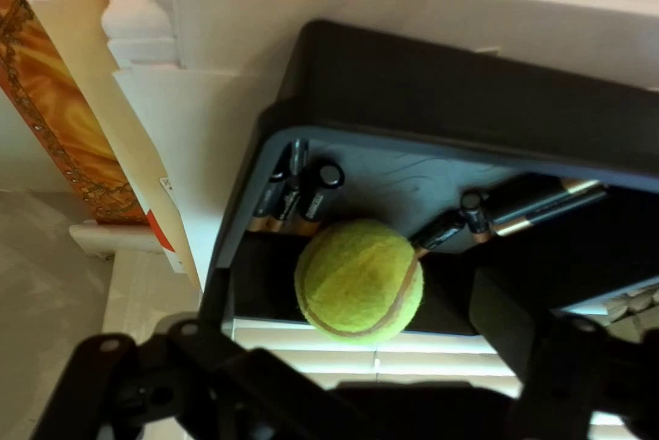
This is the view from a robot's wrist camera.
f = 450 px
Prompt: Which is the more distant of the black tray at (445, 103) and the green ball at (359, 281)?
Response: green ball

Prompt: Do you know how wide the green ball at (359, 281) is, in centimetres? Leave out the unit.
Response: 6

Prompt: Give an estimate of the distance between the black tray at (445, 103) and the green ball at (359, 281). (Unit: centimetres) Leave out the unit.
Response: 11

